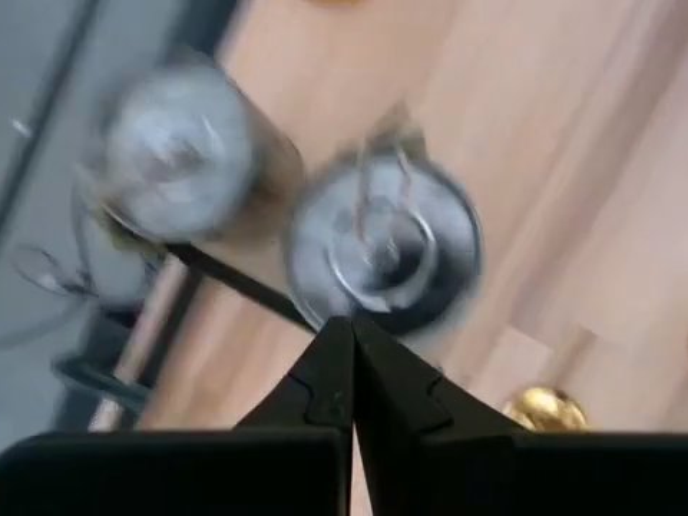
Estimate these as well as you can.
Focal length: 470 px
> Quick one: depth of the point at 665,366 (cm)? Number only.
37.8
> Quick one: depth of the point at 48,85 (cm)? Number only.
139.0
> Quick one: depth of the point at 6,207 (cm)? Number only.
140.8
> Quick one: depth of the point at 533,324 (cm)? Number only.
39.1
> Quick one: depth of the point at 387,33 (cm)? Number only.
26.3
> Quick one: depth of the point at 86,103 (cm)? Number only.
137.1
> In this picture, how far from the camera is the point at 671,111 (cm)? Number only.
38.0
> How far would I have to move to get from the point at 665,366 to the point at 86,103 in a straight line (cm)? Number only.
154.7
